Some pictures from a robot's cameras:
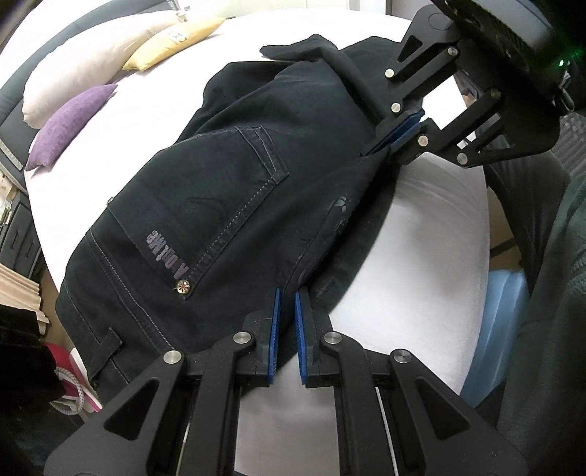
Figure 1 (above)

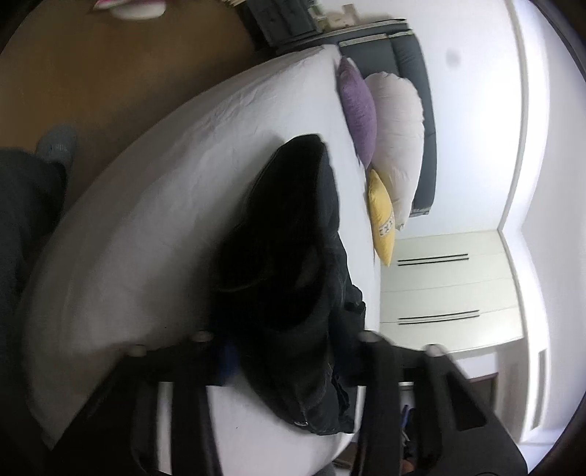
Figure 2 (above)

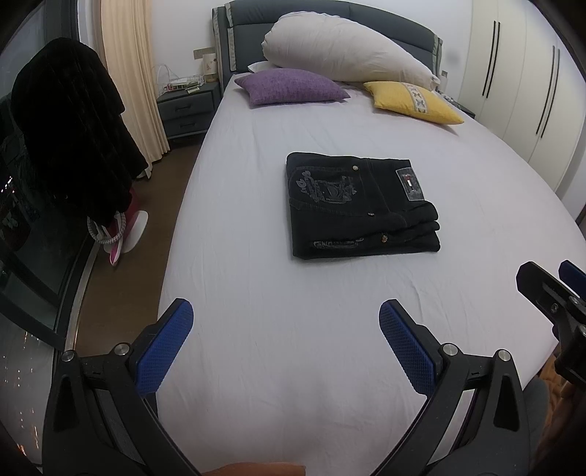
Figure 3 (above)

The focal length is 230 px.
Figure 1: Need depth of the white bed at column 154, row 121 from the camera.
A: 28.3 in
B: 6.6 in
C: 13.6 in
C: 13.6 in
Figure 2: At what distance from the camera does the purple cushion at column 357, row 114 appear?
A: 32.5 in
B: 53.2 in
A: 32.5 in
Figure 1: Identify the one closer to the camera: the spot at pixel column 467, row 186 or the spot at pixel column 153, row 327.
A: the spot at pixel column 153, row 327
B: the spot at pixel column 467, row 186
A: the spot at pixel column 153, row 327
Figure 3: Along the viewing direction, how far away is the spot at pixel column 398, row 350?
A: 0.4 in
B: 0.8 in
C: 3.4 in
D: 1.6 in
C: 3.4 in
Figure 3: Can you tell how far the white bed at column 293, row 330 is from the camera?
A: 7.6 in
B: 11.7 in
A: 7.6 in
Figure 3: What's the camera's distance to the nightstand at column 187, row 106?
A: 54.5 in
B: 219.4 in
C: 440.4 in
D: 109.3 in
A: 54.5 in
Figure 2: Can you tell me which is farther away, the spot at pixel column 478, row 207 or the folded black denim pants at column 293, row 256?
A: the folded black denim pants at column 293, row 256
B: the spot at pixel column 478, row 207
B: the spot at pixel column 478, row 207
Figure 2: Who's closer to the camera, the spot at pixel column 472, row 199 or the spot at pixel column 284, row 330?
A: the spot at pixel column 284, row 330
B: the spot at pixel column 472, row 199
A: the spot at pixel column 284, row 330
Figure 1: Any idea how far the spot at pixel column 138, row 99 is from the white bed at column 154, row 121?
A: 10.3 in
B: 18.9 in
A: 10.3 in
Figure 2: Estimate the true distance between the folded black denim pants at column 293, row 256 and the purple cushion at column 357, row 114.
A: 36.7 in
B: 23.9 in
A: 36.7 in
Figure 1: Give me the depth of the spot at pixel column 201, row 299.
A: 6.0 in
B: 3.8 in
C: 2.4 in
A: 6.0 in
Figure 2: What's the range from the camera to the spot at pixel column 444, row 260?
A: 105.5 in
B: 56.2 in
A: 105.5 in
